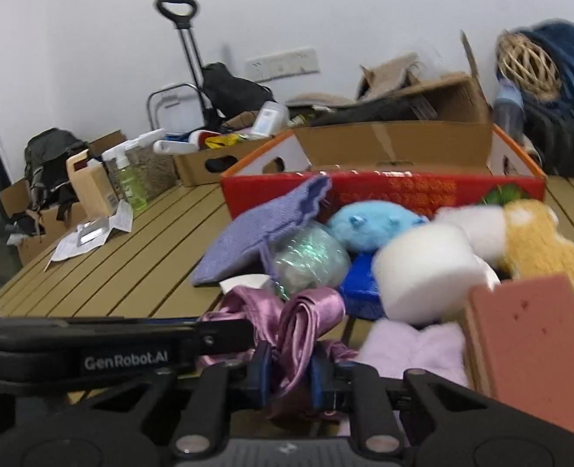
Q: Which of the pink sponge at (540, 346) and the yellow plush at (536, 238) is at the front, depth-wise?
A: pink sponge
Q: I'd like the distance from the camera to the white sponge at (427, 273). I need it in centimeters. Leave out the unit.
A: 14.4
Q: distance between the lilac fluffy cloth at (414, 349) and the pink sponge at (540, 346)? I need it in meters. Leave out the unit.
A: 0.067
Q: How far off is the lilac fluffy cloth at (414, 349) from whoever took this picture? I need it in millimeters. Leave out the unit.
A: 141
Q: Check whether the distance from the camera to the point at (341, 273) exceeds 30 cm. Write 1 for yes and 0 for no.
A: 0
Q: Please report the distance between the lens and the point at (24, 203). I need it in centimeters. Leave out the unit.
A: 131.2
